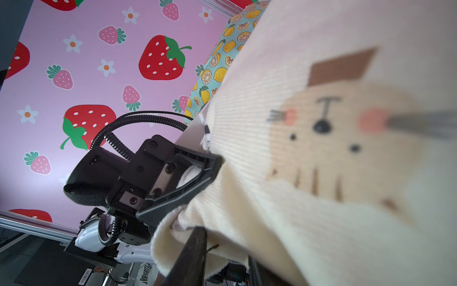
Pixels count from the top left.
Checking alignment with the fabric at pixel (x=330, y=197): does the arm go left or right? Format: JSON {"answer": "right"}
